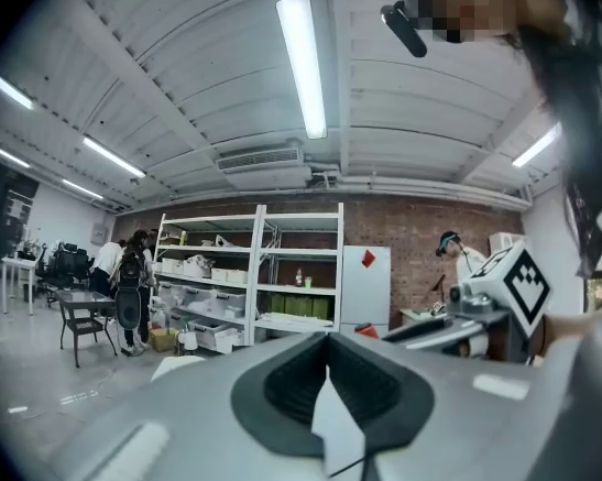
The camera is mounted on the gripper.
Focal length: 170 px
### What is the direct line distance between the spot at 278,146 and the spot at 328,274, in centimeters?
About 196.8 centimeters, straight-line.

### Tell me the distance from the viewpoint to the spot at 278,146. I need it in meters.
It's about 2.260 meters away.

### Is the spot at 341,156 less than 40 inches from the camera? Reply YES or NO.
NO

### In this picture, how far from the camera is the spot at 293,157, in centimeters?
Its depth is about 207.1 centimeters.

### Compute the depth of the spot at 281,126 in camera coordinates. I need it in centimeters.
Close to 189.0 centimeters.

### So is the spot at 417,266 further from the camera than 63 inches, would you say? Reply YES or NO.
YES

